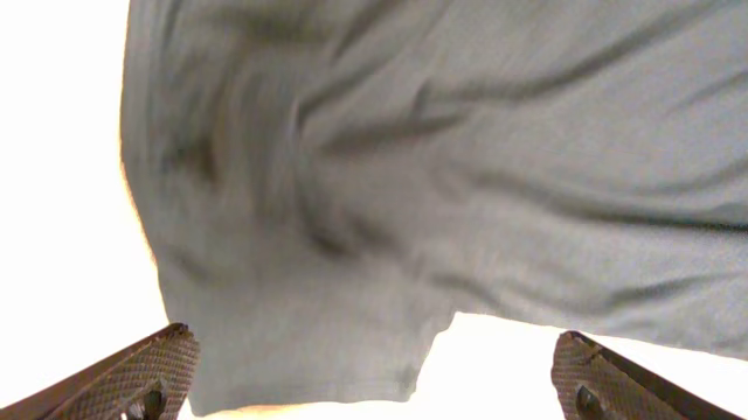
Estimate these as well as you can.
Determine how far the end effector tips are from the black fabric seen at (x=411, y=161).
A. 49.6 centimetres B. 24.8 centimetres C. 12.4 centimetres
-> C
